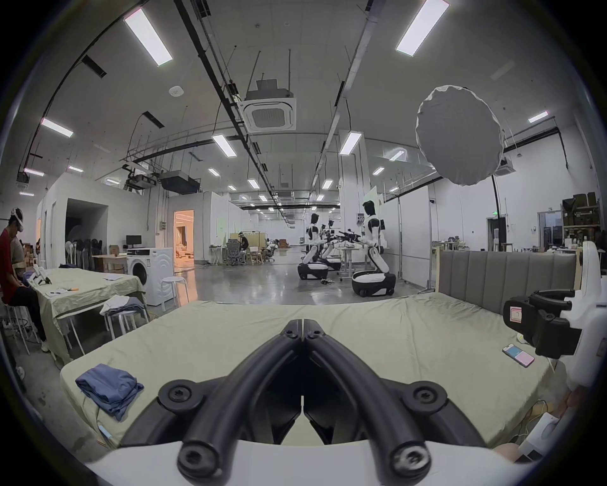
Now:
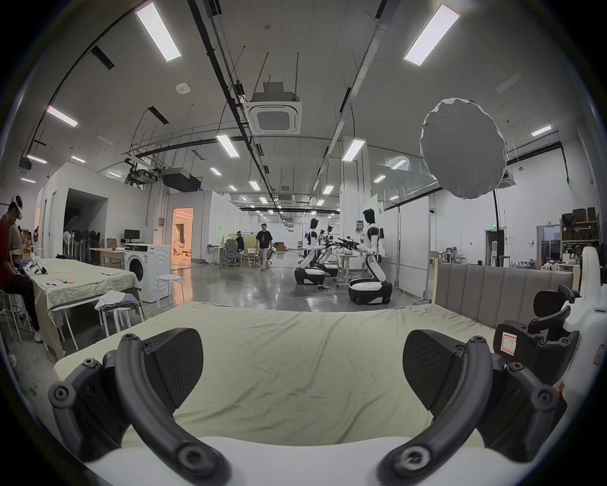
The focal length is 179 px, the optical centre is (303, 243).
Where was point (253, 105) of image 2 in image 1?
[247, 103]
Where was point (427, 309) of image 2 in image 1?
[431, 297]
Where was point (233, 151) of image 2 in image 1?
[230, 150]
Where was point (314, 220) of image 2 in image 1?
[314, 215]
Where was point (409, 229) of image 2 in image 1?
[410, 219]
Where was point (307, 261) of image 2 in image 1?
[310, 256]
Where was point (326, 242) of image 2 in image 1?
[328, 236]
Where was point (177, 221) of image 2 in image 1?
[178, 224]
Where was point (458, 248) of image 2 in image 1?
[460, 237]
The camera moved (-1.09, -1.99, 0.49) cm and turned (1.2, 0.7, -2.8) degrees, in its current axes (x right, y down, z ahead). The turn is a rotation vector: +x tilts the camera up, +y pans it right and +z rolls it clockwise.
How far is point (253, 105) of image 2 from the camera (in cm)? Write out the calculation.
Same point in image 1: (247, 103)
Lens distortion: too large to triangulate
Estimated depth ≈ 242.0 cm
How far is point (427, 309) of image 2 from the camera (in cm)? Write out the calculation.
Same point in image 1: (431, 297)
Lens distortion: too large to triangulate
Estimated depth ≈ 108.7 cm
